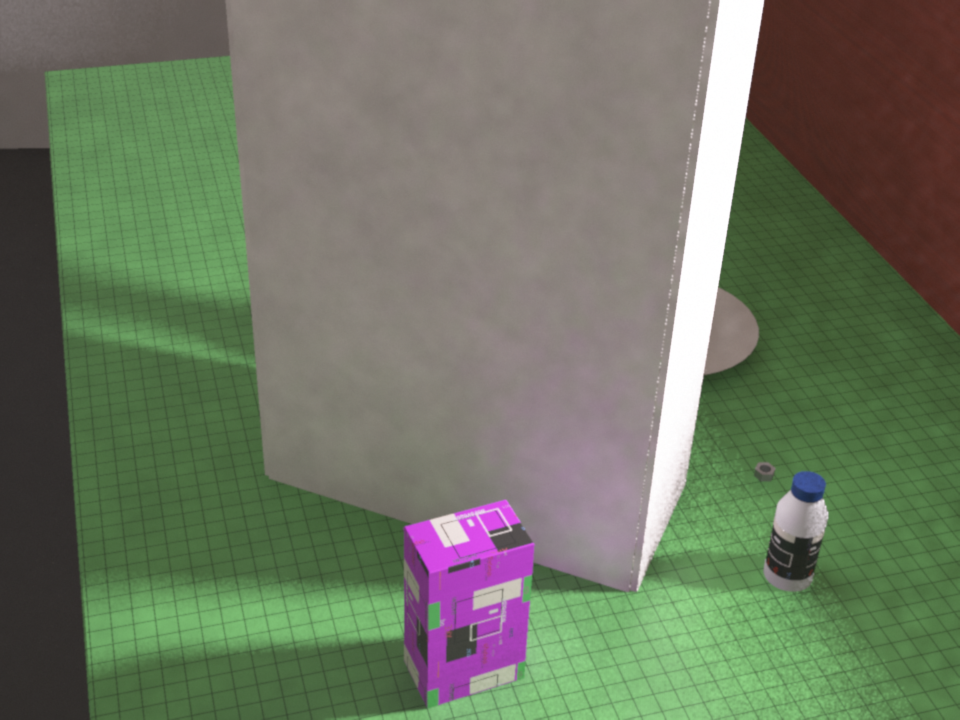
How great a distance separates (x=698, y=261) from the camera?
1.14 m

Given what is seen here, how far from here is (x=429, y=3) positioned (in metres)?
1.03

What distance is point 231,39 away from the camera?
3.710ft

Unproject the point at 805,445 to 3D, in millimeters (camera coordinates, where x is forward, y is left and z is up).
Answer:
(1485, -358, -94)

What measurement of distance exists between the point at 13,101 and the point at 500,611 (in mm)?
3103

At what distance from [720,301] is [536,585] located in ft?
1.78

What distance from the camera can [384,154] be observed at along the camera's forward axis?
1129 millimetres

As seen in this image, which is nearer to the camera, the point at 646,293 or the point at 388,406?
the point at 646,293

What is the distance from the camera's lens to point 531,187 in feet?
3.58

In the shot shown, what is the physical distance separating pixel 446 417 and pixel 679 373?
0.22m

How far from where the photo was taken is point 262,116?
3.798 ft

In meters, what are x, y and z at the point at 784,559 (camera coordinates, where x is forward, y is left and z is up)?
(1.285, -0.290, -0.190)

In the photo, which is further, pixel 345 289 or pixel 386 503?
pixel 386 503

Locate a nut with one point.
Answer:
(764, 472)

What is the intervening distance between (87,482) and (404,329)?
1.346 ft

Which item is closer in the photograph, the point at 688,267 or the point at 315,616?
the point at 688,267

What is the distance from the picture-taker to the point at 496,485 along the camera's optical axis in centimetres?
128.8

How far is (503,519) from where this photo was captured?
113.1cm
